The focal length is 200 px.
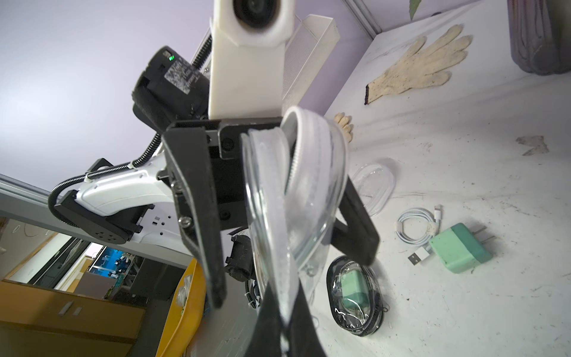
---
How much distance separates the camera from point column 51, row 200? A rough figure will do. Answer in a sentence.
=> Relative to the camera, point column 51, row 200 sits at a depth of 30cm.
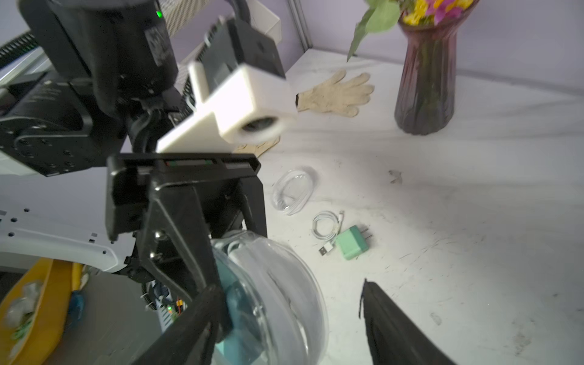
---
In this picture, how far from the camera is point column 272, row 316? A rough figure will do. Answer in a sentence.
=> The depth of point column 272, row 316 is 9cm.
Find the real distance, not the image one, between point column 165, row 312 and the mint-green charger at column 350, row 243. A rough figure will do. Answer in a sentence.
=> The mint-green charger at column 350, row 243 lies at a distance from point column 165, row 312 of about 45cm.
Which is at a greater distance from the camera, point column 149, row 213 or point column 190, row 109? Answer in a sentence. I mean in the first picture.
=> Of point column 149, row 213 and point column 190, row 109, the more remote from the camera is point column 149, row 213.
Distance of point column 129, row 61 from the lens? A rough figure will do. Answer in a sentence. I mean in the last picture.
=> The distance from the camera to point column 129, row 61 comes out to 14cm.
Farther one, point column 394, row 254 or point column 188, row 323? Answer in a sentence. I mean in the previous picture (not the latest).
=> Of point column 394, row 254 and point column 188, row 323, the more distant from the viewpoint is point column 188, row 323.
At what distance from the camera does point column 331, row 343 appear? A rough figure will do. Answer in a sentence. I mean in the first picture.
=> The camera is separated from point column 331, row 343 by 34cm.
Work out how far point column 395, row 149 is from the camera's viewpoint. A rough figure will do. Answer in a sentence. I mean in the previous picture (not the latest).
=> Judging by eye, point column 395, row 149 is 41cm from the camera.
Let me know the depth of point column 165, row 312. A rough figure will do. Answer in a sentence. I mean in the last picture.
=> In camera coordinates, point column 165, row 312 has a depth of 47cm.
